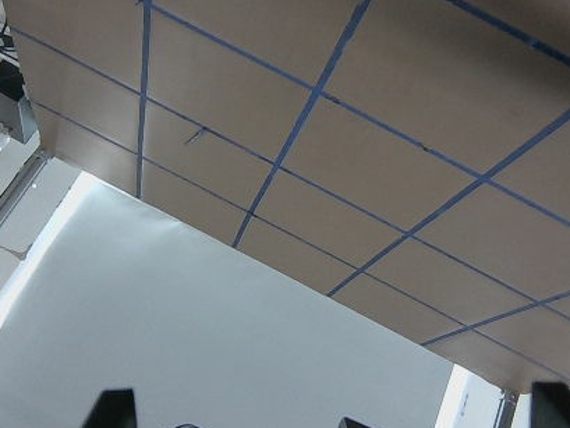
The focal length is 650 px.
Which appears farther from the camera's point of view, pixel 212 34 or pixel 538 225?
pixel 538 225

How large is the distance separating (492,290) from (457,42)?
0.570 meters

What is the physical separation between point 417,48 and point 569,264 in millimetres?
437

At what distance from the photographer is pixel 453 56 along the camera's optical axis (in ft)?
2.153

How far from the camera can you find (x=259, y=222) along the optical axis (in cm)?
126.3

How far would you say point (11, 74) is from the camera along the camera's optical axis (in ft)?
4.218

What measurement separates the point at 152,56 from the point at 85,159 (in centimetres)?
54.0

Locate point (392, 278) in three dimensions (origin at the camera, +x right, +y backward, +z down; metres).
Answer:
(0.200, -1.224, 0.119)

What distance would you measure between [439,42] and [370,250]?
0.565 meters

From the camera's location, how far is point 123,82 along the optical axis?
1.005 m

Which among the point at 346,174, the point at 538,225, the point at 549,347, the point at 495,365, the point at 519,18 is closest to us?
the point at 519,18

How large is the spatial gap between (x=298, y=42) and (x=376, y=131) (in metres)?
0.165

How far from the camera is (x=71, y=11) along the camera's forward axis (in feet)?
2.906

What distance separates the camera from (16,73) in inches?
50.69

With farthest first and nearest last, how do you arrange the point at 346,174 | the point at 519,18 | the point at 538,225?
1. the point at 346,174
2. the point at 538,225
3. the point at 519,18

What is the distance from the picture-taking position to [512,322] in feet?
3.842

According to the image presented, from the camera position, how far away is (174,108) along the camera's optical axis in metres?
1.002

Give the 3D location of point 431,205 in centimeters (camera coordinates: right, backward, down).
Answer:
(21.1, -93.8, -1.2)

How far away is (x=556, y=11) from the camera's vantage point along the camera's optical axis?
557 mm

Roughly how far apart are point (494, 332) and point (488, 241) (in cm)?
35.2

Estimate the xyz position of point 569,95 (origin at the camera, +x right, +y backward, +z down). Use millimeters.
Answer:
(282, -639, -118)

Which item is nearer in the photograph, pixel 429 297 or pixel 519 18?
pixel 519 18

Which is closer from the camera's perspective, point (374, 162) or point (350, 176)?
point (374, 162)
